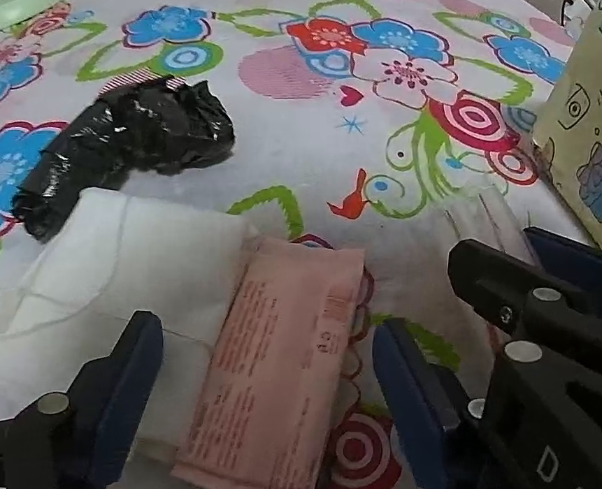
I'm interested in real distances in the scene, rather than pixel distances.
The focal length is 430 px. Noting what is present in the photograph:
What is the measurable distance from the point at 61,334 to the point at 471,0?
0.436 m

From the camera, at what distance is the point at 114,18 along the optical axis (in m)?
0.302

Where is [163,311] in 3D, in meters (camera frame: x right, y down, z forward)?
(-0.040, 0.020, 0.122)

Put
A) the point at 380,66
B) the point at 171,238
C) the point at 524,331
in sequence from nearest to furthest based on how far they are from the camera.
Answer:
1. the point at 524,331
2. the point at 171,238
3. the point at 380,66

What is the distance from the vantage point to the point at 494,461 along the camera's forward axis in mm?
58

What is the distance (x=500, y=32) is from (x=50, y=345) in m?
0.379

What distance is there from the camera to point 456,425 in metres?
0.068

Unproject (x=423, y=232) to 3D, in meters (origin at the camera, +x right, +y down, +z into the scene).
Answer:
(0.050, -0.004, 0.170)

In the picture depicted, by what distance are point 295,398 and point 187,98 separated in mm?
133

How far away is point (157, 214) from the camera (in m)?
0.140

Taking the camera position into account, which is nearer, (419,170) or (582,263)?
(582,263)

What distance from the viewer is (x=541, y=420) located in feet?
0.171

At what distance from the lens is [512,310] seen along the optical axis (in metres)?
0.097

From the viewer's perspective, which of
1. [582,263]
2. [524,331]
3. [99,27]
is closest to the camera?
[524,331]

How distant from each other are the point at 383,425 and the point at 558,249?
0.077 metres

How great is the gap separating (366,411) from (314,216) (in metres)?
0.080

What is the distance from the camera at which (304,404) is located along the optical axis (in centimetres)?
11.7

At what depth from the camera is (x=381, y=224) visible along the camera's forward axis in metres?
0.172

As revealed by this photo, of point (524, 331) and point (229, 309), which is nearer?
point (524, 331)

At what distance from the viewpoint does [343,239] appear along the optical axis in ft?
0.547

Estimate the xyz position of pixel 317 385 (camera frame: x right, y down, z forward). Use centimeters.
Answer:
(0.5, 4.1, 11.9)

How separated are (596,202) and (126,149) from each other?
205 millimetres

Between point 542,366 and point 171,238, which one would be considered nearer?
point 542,366
